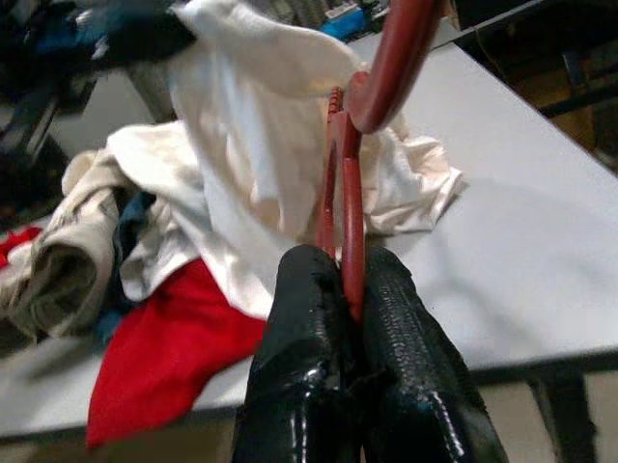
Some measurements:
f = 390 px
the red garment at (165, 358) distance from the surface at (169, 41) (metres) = 0.201
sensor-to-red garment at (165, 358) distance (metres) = 0.269
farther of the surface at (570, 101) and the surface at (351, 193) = surface at (570, 101)
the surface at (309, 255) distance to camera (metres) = 0.079
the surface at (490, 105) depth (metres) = 0.433
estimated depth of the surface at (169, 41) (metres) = 0.191
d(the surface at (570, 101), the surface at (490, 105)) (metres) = 0.625
